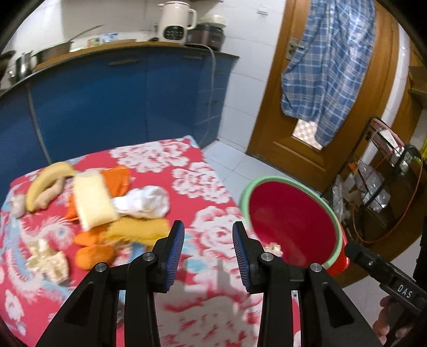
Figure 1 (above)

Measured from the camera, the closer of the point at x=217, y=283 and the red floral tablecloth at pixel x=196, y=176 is the point at x=217, y=283.
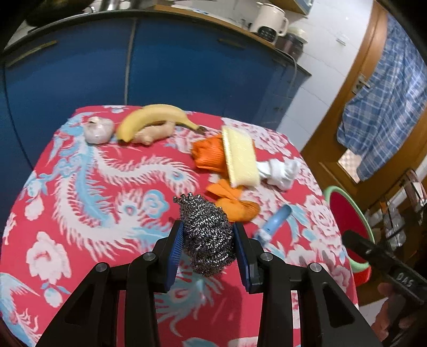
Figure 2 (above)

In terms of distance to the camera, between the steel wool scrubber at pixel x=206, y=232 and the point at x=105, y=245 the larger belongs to the point at x=105, y=245.
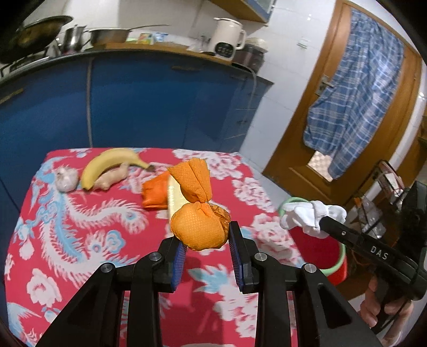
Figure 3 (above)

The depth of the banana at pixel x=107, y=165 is 28.9 centimeters.
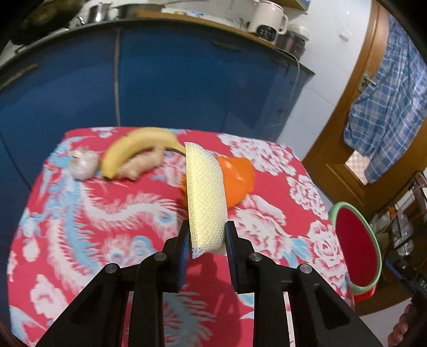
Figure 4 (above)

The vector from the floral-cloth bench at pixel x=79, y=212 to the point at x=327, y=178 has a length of 147.6 centimeters.
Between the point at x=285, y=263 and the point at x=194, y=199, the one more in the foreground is the point at x=194, y=199.
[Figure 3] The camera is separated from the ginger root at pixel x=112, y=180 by 27.3 centimeters.
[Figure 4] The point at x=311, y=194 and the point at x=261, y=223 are 15.4 centimeters apart.
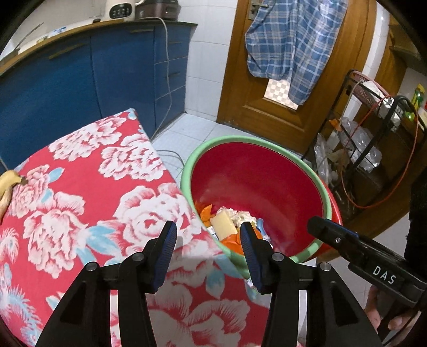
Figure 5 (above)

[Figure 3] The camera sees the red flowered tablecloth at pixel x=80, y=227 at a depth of 19.8 centimeters.
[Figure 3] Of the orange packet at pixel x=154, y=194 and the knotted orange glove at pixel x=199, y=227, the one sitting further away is the orange packet.
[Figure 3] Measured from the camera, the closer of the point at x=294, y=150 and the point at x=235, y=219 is the point at x=235, y=219.
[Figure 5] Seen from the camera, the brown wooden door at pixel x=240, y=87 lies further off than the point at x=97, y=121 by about 72.6 centimeters.
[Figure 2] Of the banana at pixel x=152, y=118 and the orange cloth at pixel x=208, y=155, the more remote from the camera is the banana.
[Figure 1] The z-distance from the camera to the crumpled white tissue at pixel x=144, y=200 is 19.9 centimeters.
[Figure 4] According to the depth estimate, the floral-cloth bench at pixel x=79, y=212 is 17.1 centimeters from the camera.
